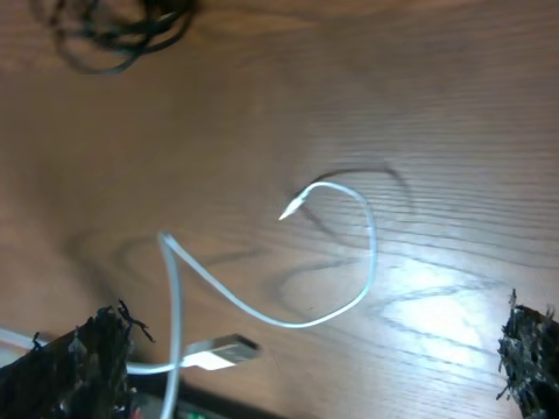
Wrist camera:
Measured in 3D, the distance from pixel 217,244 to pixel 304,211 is 4.2 inches.
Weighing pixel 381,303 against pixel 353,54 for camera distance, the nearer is pixel 353,54.
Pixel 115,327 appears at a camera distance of 3.7 inches.
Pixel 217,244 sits 14.7 inches from the camera.
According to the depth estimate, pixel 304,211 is 12.3 inches from the camera.
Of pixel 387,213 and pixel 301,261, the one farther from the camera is pixel 301,261.
